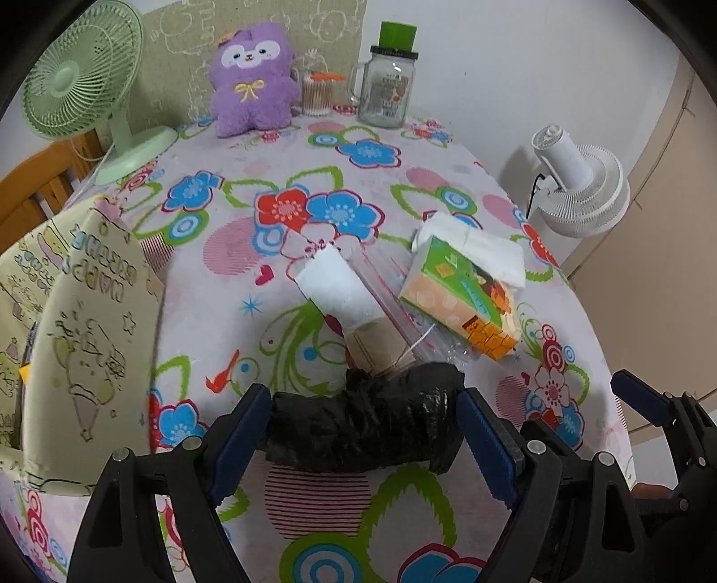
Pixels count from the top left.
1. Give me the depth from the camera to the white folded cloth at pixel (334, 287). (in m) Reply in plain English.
The white folded cloth at pixel (334, 287) is at a depth of 0.174 m.
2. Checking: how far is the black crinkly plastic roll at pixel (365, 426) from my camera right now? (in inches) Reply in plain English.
Looking through the camera, the black crinkly plastic roll at pixel (365, 426) is about 4.6 in away.
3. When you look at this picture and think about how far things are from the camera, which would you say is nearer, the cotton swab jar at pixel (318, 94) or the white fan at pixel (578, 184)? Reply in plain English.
Between the cotton swab jar at pixel (318, 94) and the white fan at pixel (578, 184), the one closer to the camera is the cotton swab jar.
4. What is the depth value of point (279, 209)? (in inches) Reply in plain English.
The estimated depth of point (279, 209) from the camera is 9.1 in.
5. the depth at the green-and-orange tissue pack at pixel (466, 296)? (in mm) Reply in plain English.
Along the camera's viewing axis, the green-and-orange tissue pack at pixel (466, 296) is 136 mm out.
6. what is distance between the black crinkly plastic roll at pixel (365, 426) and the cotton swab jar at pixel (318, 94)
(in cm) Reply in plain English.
The Euclidean distance from the black crinkly plastic roll at pixel (365, 426) to the cotton swab jar at pixel (318, 94) measures 47.1 cm.
